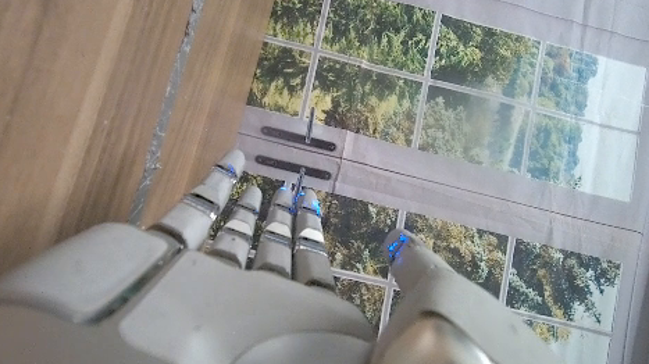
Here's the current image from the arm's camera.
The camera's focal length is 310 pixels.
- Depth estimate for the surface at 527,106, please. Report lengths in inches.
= 22.3
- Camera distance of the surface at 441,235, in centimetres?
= 52.5
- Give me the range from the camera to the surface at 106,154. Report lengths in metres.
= 0.171
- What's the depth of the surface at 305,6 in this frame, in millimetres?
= 543
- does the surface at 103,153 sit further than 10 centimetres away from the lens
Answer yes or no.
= yes
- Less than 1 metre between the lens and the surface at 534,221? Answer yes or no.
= yes
